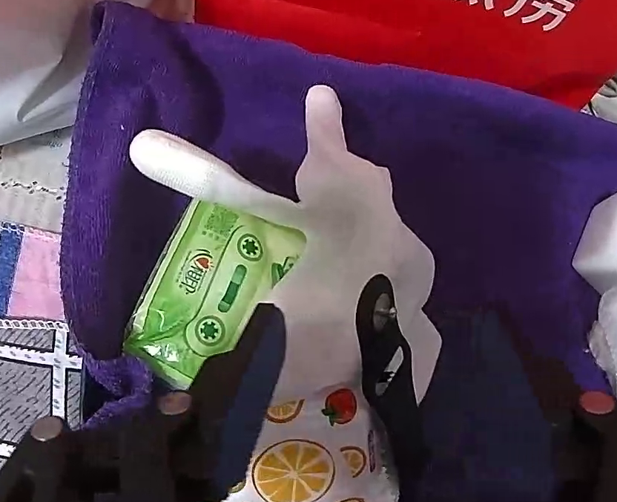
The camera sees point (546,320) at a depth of 20.3 cm.
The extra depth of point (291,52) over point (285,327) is 6.7 cm.
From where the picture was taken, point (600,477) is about 5.4 cm away.
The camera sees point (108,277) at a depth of 13.9 cm.
